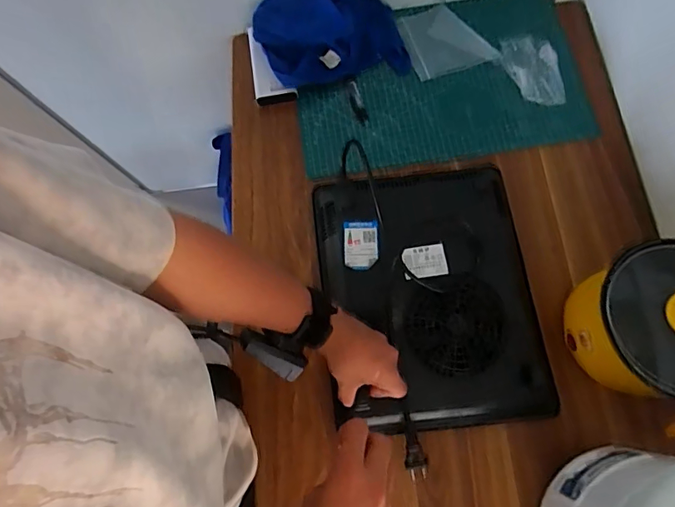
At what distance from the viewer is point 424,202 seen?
2.023ft

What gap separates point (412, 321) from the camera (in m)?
0.594

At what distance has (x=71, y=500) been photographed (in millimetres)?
233

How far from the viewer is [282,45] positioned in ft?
2.462

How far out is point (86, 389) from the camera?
25.8 centimetres

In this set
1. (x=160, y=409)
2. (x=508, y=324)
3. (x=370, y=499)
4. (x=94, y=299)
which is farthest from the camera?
(x=508, y=324)

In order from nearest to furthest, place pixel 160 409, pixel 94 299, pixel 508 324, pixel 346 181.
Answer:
1. pixel 94 299
2. pixel 160 409
3. pixel 508 324
4. pixel 346 181

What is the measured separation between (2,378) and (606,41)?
95.9 cm

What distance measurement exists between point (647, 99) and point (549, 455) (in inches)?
22.51

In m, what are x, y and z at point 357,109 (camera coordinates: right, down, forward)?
(0.031, -0.230, 0.729)

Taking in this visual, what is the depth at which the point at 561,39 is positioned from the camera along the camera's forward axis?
2.674ft

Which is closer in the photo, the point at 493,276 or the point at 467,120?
the point at 493,276

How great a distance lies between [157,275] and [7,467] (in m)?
0.156

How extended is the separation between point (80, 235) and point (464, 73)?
26.15 inches

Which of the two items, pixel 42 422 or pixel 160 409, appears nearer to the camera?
pixel 42 422

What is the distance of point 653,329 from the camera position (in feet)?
1.939

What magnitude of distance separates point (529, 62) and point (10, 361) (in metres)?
0.778

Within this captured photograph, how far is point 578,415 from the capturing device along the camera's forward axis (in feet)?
2.081

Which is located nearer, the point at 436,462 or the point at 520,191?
the point at 436,462

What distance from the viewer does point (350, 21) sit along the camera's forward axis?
2.322ft

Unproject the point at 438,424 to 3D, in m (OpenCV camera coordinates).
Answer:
(0.123, 0.209, 0.582)

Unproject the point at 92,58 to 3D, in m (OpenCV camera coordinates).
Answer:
(-0.563, -0.448, 1.020)

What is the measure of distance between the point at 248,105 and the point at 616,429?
27.61 inches
